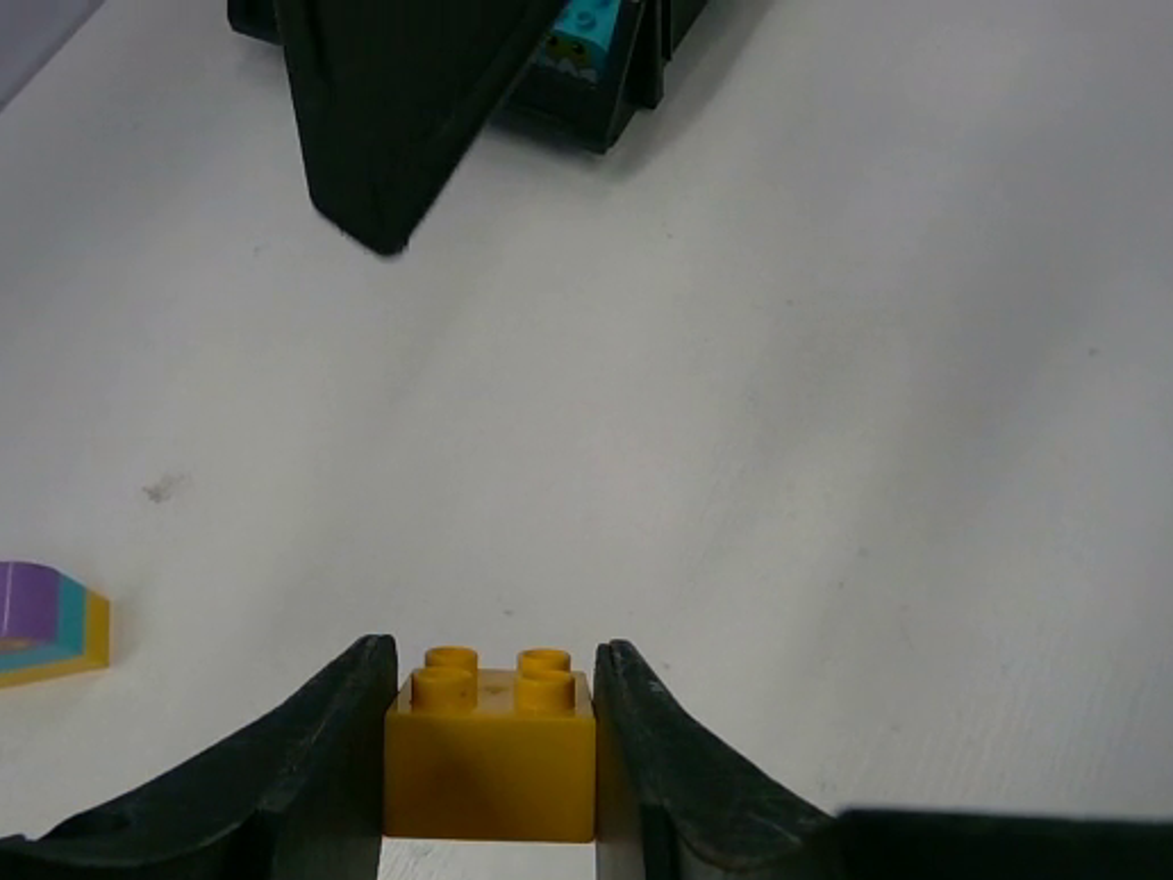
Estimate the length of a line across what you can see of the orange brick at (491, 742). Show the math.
Actual size: about 2.7 cm
Opposite edges: (489, 841), (493, 670)
Size in pixels = sqrt((493 - 489)^2 + (841 - 670)^2) = 171 px
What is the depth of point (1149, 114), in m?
0.424
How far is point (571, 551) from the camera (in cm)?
37.8
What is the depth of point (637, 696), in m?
0.115
